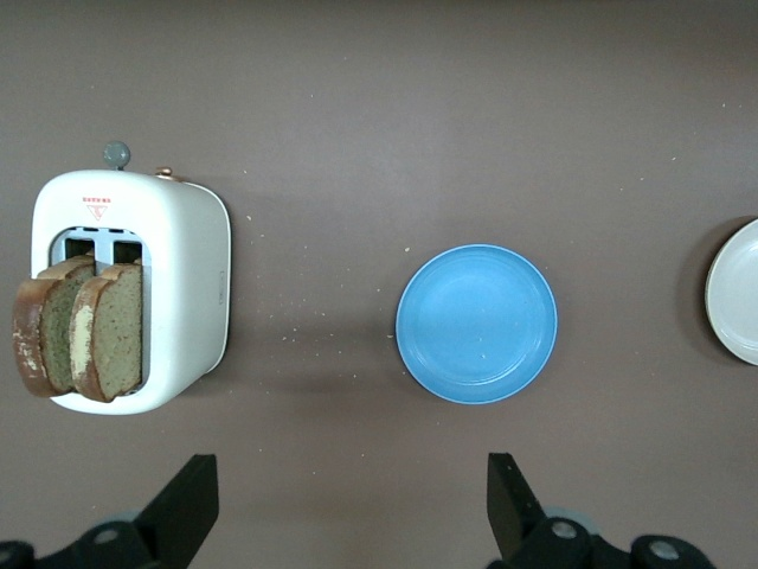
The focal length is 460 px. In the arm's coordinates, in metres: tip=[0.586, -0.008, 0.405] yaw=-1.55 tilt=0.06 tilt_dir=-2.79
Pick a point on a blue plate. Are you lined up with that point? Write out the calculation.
Blue plate: pixel (477, 314)
Where the gripper would land: (368, 291)
Gap right in the picture ≈ 0.136 m
Gap up in the picture ≈ -0.033 m
Picture right, in the arm's axes = (cos(yaw), sin(yaw)) = (cos(-1.55), sin(-1.55)) = (0.021, -1.000)
Picture up, in the arm's axes = (-sin(yaw), cos(yaw)) = (1.000, 0.021)
Move = gap right × picture right + gap up × picture up = 0.136 × (0.021, -1.000) + (-0.033) × (1.000, 0.021) = (-0.030, -0.137) m
New position = tip + move = (0.586, -0.008) + (-0.030, -0.137) = (0.556, -0.145) m
Length of the move = √((-0.030)² + (-0.137)²) = 0.140 m
Lined up (within 0.02 m)? 0.140 ≥ 0.02, so no
